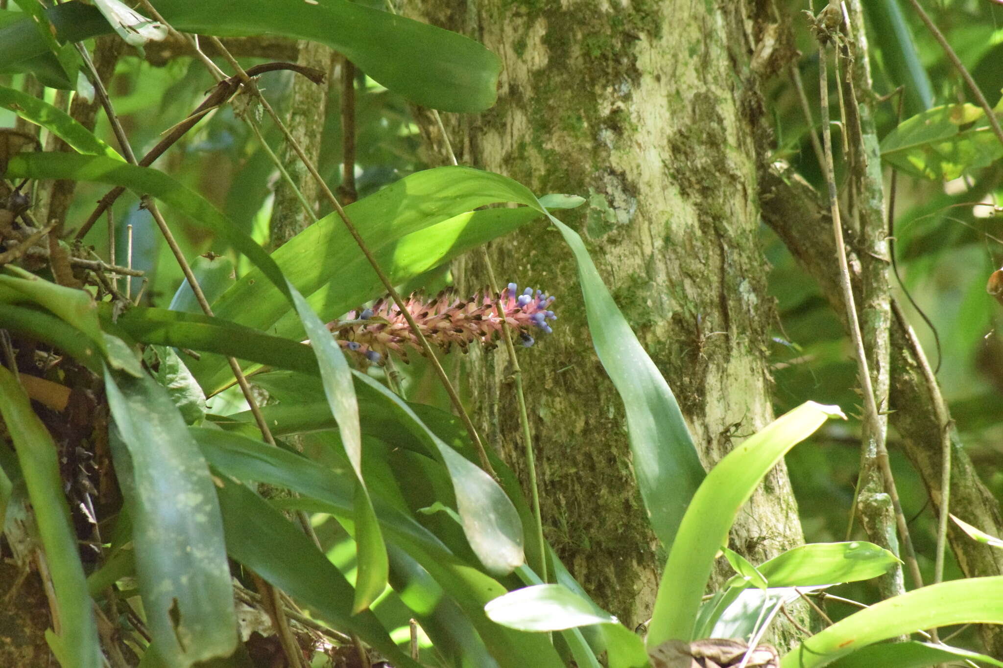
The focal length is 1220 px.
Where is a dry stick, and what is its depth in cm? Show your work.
Pixel: (854, 322)
Edges: (823, 46), (915, 583)
Size in the image = √((915 − 823)² + (583 − 46)²) = 545 px
Physical size ≈ 46.8 cm
Distance from the camera = focal length × physical size / size in the image = 1220 × 46.8 / 545 = 104.8 cm
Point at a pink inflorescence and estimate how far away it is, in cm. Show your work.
Pixel: (443, 321)
Edges: (331, 330), (552, 311)
Size in the image = √((552 − 331)² + (330 − 311)²) = 222 px
Physical size ≈ 16.5 cm
Distance from the camera = focal length × physical size / size in the image = 1220 × 16.5 / 222 = 90.7 cm
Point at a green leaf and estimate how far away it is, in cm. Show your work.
Pixel: (388, 233)
Edges: (193, 365), (514, 182)
Size in the image = √((514 − 193)² + (365 − 182)²) = 369 px
Physical size ≈ 27.8 cm
Distance from the camera = focal length × physical size / size in the image = 1220 × 27.8 / 369 = 91.9 cm
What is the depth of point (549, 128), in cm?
111.7
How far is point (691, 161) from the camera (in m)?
1.11
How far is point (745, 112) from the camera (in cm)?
117.0
